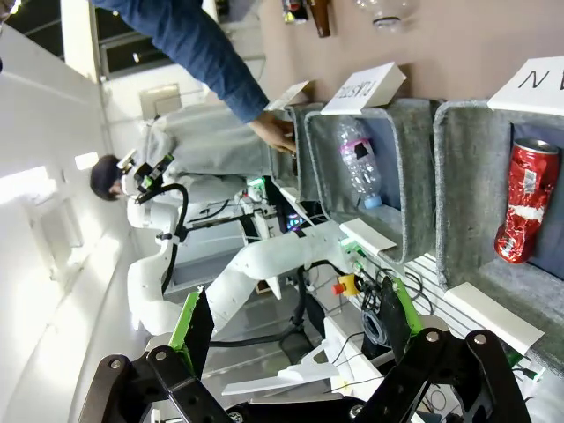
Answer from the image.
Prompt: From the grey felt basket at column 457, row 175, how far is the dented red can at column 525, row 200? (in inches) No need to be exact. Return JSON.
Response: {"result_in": 3}

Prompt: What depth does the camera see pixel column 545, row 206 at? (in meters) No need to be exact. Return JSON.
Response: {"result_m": 0.25}

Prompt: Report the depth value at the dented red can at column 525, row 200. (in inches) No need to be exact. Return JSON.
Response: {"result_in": 10}

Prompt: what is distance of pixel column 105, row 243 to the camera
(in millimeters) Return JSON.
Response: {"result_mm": 3643}

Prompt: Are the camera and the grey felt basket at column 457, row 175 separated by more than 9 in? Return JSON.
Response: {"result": true}

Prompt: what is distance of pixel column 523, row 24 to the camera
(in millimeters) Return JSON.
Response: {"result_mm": 219}

